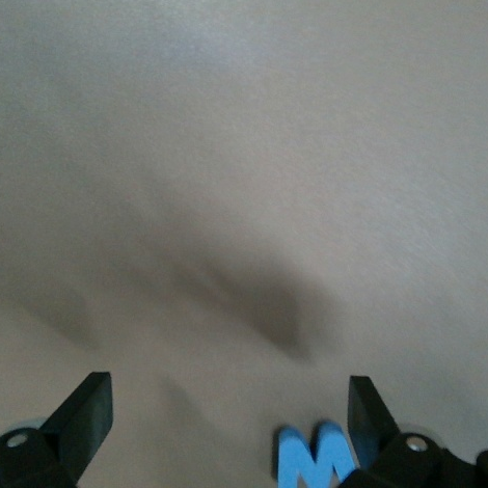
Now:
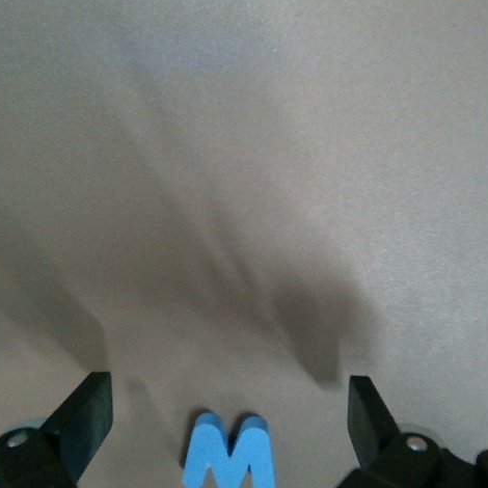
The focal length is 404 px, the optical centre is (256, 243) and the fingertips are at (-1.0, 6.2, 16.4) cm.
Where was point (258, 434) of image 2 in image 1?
[336, 439]
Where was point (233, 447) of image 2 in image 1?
[316, 454]
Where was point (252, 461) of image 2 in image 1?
[336, 463]
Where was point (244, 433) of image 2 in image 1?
[324, 440]
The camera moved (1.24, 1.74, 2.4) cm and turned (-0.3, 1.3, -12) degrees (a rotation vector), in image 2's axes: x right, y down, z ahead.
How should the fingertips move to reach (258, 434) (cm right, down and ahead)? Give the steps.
Same point in image 1: (336, 439)
Lens distortion: small
Without the rotation = (336, 439) rotated by (0.3, -1.3, 12) degrees = (284, 447)
Disparity in x = 284 − 258 = 26 px
Pixels from centre = 284 − 256 = 28 px
Depth = (focal length × move right − pixels from centre × move ahead) ÷ disparity = (404 × 1.24 − 28 × 2.4) ÷ 26 = (500.96 − 67.2) ÷ 26 = 433.76 ÷ 26 = 16.7 cm
Right of the camera = (x − centre x) × depth ÷ focal length = (258 − 256) × 16.7 ÷ 404 = 0.1 cm
Down from the camera = (y − centre y) × depth ÷ focal length = (434 − 243) × 16.7 ÷ 404 = 7.9 cm
Offset = (right, down, depth) − fingertips = (0.1, 7.9, 16.7) − (-1.0, 6.2, 16.4) = (1.1, 1.7, 0.3) cm
Between the fingers? maybe
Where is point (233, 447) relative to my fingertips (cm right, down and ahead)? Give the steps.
Same point in image 1: (316, 454)
Lens distortion: small
Without the rotation = (316, 454) rotated by (0.3, -1.3, 12) degrees = (262, 458)
Disparity in x = 262 − 233 = 29 px
Pixels from centre = 262 − 256 = 6 px
Depth = (focal length × move right − pixels from centre × move ahead) ÷ disparity = (404 × 1.24 − 6 × 2.4) ÷ 29 = (500.96 − 14.4) ÷ 29 = 486.56 ÷ 29 = 16.8 cm
Right of the camera = (x − centre x) × depth ÷ focal length = (233 − 256) × 16.8 ÷ 404 = -1.0 cm
Down from the camera = (y − centre y) × depth ÷ focal length = (447 − 243) × 16.8 ÷ 404 = 8.5 cm
Offset = (right, down, depth) − fingertips = (-1.0, 8.5, 16.8) − (-1.0, 6.2, 16.4) = (0.0, 2.3, 0.4) cm
Between the fingers? no
